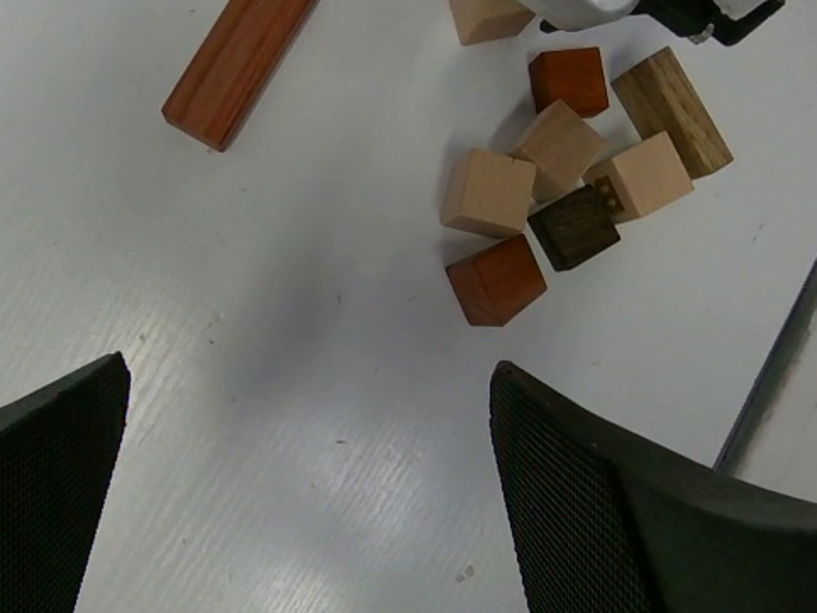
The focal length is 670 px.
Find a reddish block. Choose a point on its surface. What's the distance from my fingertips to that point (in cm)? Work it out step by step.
Where the fingertips would meet: pixel (305, 371), depth ~ 14.9 cm
Reddish block: pixel (568, 77), depth ~ 30.2 cm
Forward = object depth - fingertip depth = 30.2 - 14.9 = 15.3 cm
Right of the fingertips ~ 11.4 cm
Down from the fingertips ~ -11.6 cm
Straight-line distance = sqrt(forward**2 + right**2 + down**2) = sqrt(15.3**2 + 11.4**2 + (-11.6)**2) = 22.3 cm
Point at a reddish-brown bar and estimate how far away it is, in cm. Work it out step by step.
Location: (222, 83)
Edges: (212, 29), (276, 69)
Size in pixels = sqrt((276 - 212)**2 + (69 - 29)**2) = 75 px
True size ~ 3.2 cm
Depth = focal length * true size / size in pixels = 670 * 3.2 / 75 = 28.6 cm
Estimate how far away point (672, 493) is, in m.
0.076
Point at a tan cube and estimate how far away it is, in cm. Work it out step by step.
Location: (490, 187)
Edges: (450, 184), (529, 204)
Size in pixels = sqrt((529 - 450)**2 + (204 - 184)**2) = 81 px
True size ~ 3.5 cm
Depth = focal length * true size / size in pixels = 670 * 3.5 / 81 = 29.0 cm
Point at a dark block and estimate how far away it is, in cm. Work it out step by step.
Location: (573, 227)
Edges: (543, 245), (608, 211)
Size in pixels = sqrt((608 - 543)**2 + (245 - 211)**2) = 73 px
True size ~ 3.3 cm
Depth = focal length * true size / size in pixels = 670 * 3.3 / 73 = 30.3 cm
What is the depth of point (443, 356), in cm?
30.3
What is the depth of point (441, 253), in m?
0.306
